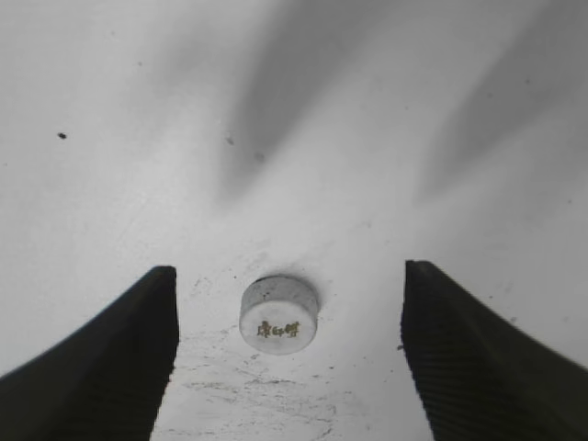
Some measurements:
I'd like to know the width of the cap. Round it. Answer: 0.03 m
